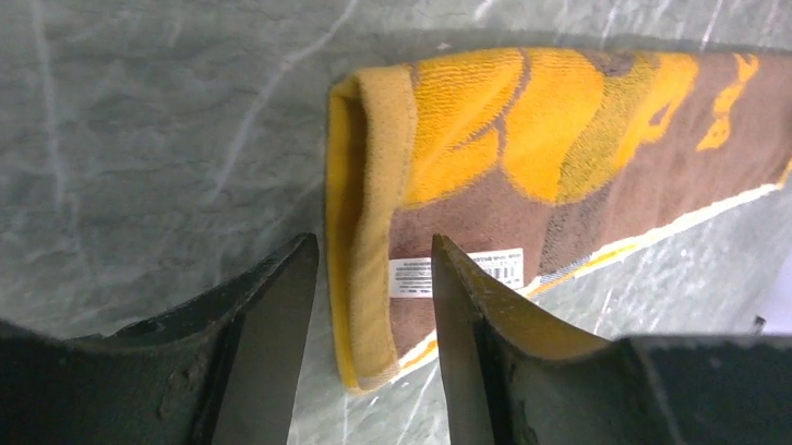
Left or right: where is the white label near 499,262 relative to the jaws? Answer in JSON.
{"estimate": "right"}
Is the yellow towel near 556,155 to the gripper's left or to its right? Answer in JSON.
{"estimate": "right"}
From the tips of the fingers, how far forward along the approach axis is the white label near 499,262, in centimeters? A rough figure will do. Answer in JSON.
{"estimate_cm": 2}
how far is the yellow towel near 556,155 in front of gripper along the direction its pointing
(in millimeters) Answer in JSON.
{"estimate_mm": 57}
